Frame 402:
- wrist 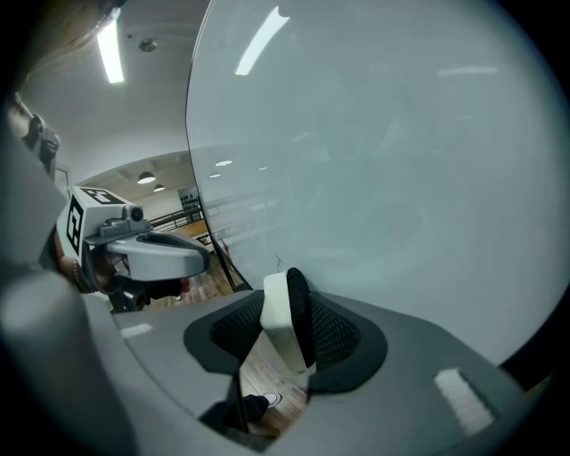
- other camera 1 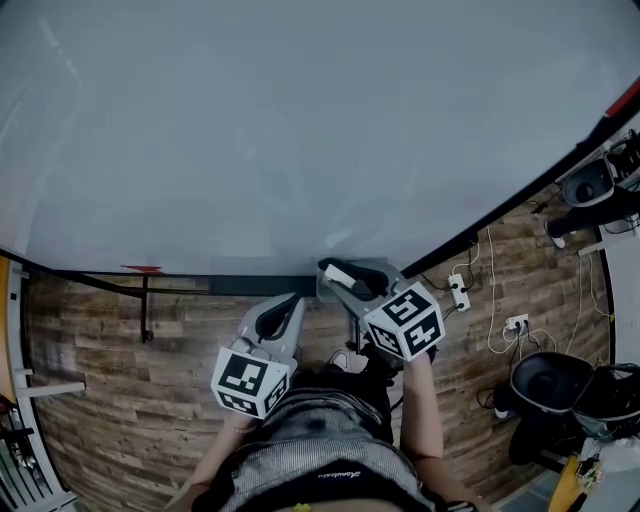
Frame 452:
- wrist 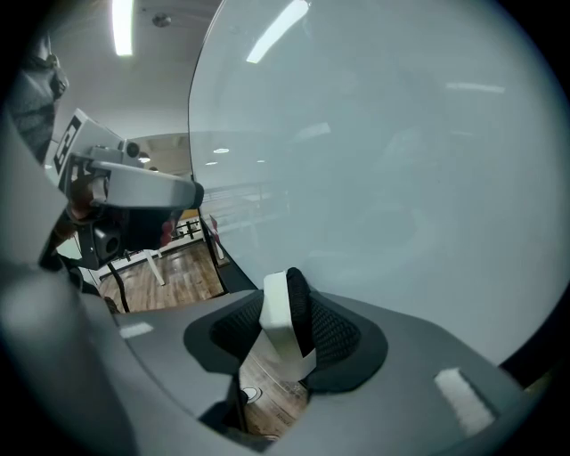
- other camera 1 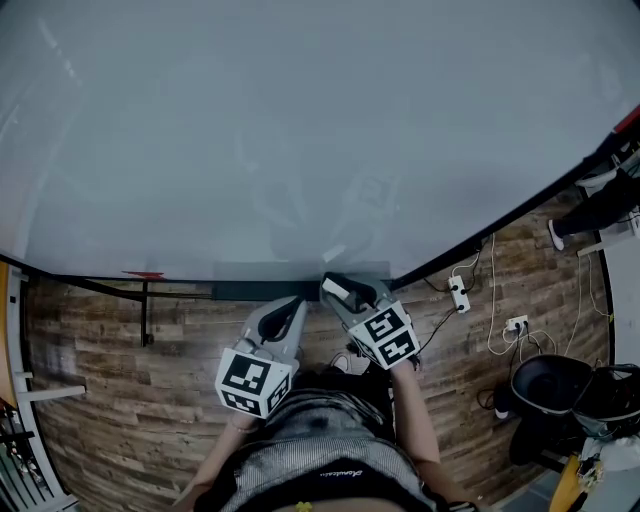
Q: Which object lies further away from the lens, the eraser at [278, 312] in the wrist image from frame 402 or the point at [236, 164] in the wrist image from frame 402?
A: the point at [236, 164] in the wrist image from frame 402
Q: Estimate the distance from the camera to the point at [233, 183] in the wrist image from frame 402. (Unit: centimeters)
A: 21.4 centimeters
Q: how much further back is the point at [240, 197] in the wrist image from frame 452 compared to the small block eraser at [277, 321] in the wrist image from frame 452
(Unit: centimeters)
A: 12.8 centimeters
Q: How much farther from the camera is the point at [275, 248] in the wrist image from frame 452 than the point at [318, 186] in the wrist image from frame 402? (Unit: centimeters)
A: 7.9 centimeters
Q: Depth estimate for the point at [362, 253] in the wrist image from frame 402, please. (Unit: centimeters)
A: 7.6 centimeters
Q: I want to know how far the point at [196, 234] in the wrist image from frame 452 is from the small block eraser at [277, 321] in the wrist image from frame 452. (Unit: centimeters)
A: 315.2 centimeters
